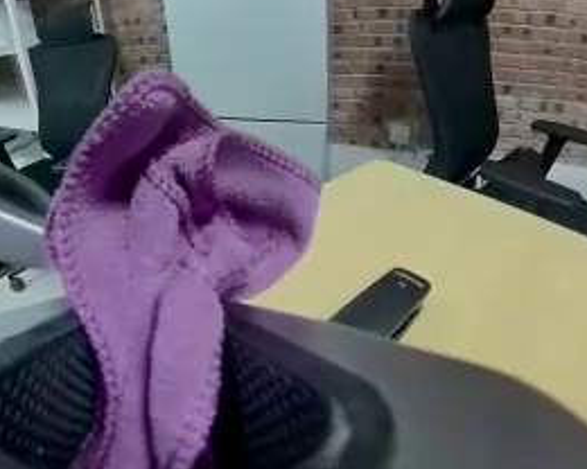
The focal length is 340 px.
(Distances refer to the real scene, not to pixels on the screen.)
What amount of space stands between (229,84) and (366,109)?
2.514ft

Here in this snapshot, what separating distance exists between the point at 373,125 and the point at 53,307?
1642 millimetres

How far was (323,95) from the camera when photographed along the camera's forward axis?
0.977 metres

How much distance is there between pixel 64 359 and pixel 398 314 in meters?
0.310

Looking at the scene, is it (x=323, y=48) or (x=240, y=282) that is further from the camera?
(x=323, y=48)

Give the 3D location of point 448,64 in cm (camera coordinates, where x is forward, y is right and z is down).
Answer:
(92.7, 46.4, -43.7)

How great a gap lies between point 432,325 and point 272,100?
803 mm

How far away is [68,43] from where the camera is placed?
974mm

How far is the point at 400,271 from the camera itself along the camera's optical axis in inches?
15.57

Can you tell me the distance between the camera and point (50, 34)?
3.071 feet

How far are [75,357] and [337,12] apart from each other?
5.109ft

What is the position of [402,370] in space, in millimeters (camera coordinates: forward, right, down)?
(90, 28, 33)

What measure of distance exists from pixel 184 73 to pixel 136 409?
3.621ft

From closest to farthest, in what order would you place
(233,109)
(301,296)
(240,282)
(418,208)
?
(240,282)
(301,296)
(418,208)
(233,109)

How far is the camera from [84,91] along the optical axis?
1052 mm

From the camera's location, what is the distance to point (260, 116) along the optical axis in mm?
1043

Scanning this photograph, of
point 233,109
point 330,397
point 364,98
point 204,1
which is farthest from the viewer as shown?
point 364,98

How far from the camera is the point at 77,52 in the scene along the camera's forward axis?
0.988 metres

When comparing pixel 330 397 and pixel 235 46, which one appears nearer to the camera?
pixel 330 397

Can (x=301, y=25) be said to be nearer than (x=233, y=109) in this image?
Yes

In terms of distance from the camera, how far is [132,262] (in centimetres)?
9.5

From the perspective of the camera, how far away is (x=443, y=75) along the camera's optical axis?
91.8 cm

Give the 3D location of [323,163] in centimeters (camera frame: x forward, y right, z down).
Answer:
(112.7, 10.2, -22.1)
